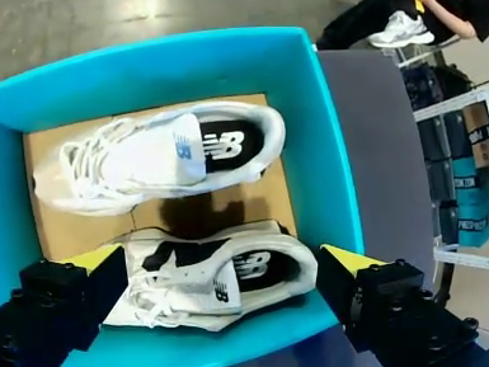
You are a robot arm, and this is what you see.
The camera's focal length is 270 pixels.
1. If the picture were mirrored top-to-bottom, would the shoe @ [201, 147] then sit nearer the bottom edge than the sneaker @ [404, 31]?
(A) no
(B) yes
(A) no
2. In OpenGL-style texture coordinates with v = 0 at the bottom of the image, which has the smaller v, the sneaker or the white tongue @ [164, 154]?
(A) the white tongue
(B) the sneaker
(A) the white tongue
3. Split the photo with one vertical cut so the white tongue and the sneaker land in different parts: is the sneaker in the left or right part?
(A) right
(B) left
(A) right
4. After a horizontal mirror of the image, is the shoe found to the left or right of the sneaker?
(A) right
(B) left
(A) right
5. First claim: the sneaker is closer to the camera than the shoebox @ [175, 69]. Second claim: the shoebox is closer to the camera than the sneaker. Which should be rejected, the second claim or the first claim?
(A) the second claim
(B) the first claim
(B) the first claim
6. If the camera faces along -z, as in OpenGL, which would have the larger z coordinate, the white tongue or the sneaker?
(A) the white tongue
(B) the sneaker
(A) the white tongue
